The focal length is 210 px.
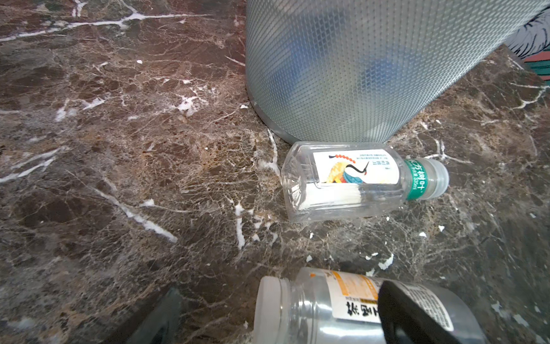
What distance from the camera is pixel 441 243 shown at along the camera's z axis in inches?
9.04

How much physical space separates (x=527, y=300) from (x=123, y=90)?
47.8cm

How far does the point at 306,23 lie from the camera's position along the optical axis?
14.6 cm

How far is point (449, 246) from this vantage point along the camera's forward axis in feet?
0.755

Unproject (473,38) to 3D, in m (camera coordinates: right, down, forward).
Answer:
(0.119, -0.074, 0.126)

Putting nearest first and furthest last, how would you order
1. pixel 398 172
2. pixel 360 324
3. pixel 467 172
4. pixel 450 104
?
pixel 360 324, pixel 398 172, pixel 467 172, pixel 450 104

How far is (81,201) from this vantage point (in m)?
0.183

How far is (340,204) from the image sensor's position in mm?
171

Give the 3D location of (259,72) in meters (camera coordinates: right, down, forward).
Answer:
(-0.015, -0.088, 0.204)

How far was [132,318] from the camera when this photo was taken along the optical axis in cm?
7.3

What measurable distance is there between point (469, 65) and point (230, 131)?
211mm

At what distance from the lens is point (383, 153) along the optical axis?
0.189 m

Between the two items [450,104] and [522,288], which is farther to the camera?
[450,104]

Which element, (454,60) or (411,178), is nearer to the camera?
(454,60)

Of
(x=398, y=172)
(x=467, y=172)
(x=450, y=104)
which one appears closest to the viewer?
(x=398, y=172)

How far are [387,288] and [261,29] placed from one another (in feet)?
0.609

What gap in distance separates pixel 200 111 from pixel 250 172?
9.0cm

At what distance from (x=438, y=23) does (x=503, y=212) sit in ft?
0.895

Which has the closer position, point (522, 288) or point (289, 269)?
point (289, 269)

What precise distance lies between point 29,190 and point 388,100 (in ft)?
1.003

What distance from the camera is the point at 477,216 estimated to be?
0.254 m

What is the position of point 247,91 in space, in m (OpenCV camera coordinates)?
(-0.035, -0.095, 0.270)

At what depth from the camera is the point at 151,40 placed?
0.921 feet
